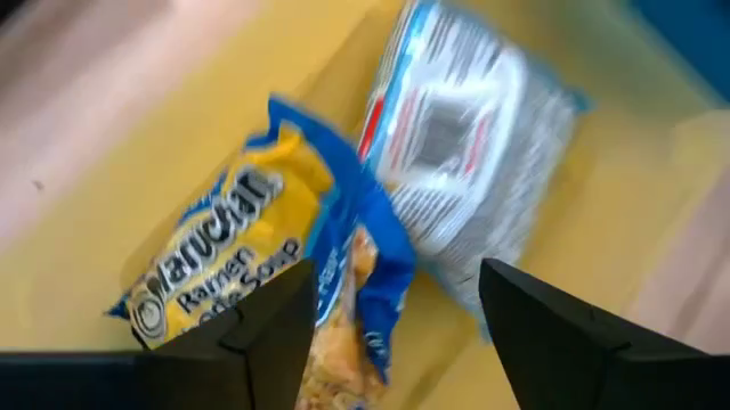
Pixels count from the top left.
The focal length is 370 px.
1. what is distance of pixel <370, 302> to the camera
It's roughly 14.2 cm from the lens.
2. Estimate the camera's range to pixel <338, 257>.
Estimated at 13.8 cm.
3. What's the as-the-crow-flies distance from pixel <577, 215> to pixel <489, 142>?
Somewhere around 10.6 cm.
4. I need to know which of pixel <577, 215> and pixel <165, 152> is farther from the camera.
Pixel <577, 215> is more distant.
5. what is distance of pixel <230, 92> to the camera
I'd estimate 19.2 cm.
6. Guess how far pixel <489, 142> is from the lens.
15.6 cm, roughly.
